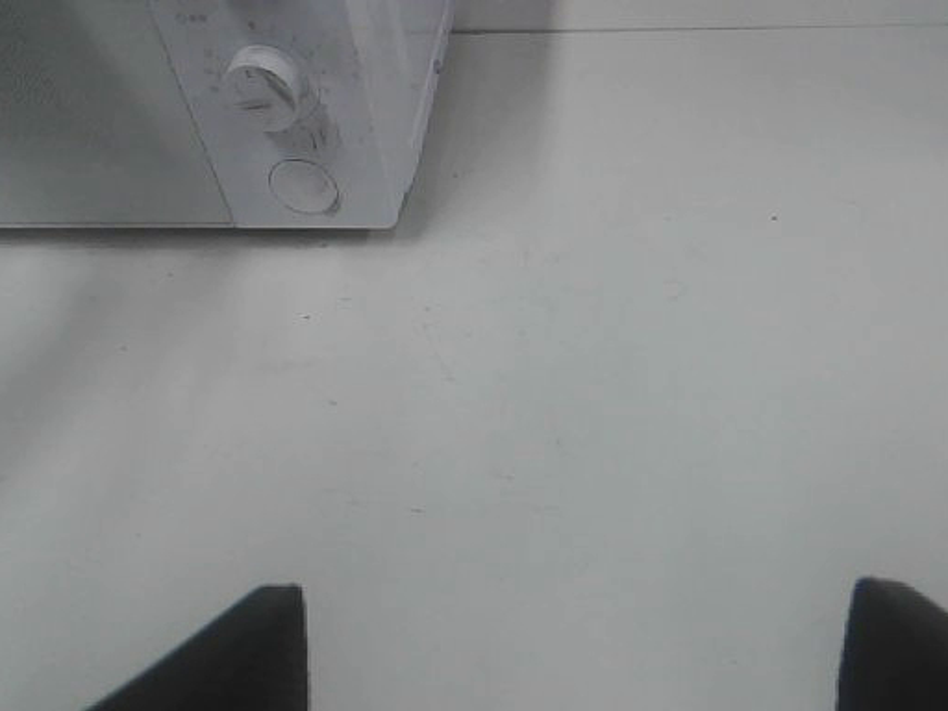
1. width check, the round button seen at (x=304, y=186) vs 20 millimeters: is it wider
yes
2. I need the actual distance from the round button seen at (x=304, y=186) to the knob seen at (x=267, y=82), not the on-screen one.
about 74 millimeters
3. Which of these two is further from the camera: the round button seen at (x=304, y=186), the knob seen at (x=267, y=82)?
the round button
